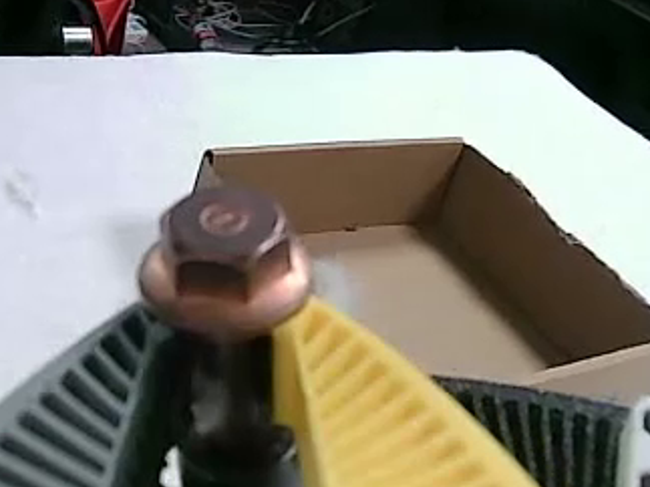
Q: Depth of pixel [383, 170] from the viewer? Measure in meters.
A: Roughly 0.426 m.
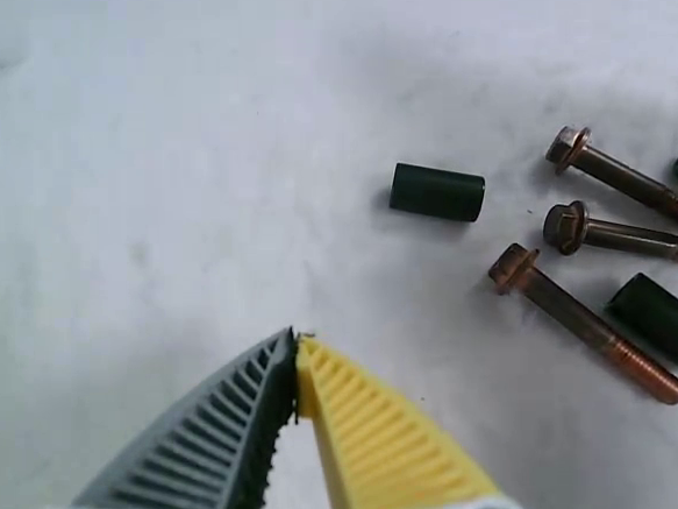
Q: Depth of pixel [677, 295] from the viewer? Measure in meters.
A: Roughly 0.184 m.
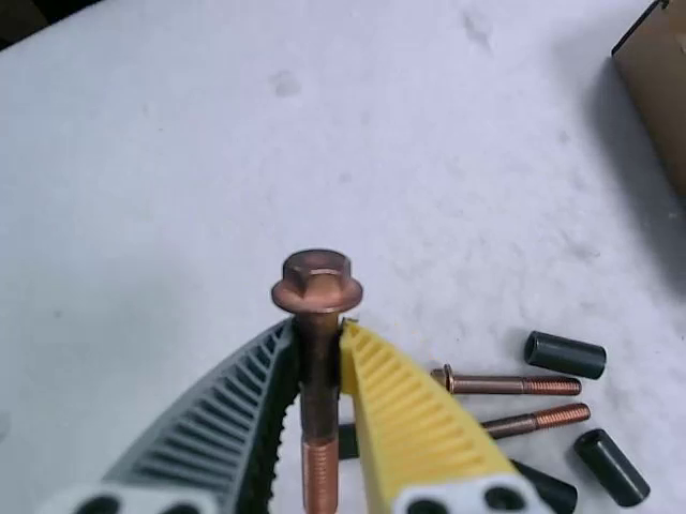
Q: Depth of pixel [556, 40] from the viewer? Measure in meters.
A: Roughly 0.233 m.
